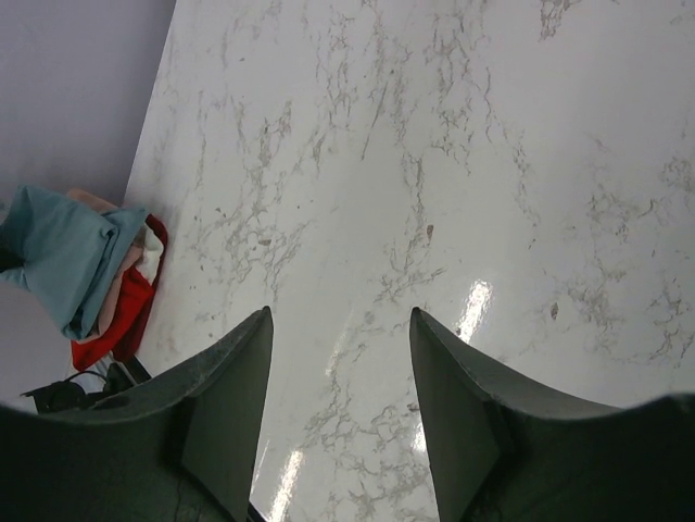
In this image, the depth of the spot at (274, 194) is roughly 21.7 inches.
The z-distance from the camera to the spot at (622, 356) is 11.4 inches.
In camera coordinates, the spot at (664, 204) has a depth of 11.2 inches.
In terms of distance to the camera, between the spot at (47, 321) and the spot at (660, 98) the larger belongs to the spot at (47, 321).
